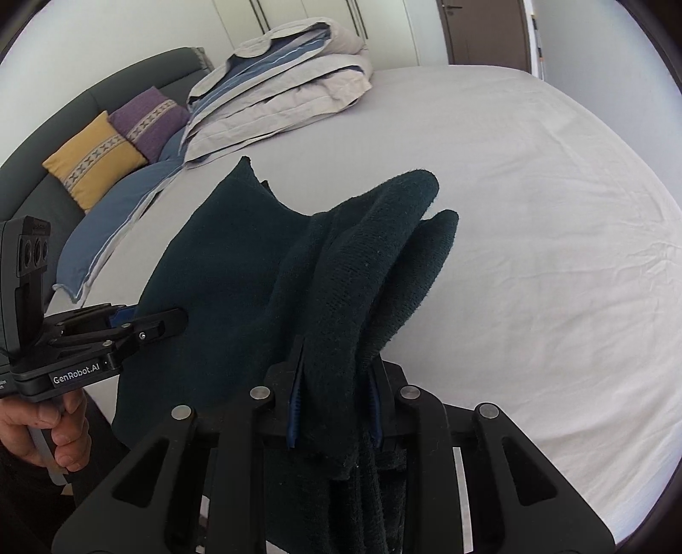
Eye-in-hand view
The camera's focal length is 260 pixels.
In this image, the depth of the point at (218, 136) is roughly 28.4 in.
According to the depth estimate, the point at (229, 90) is 26.0 in from the camera.
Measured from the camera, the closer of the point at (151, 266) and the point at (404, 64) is the point at (151, 266).
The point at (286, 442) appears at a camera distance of 2.4 in.
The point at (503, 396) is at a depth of 6.6 in.
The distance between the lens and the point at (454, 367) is 7.8 in.
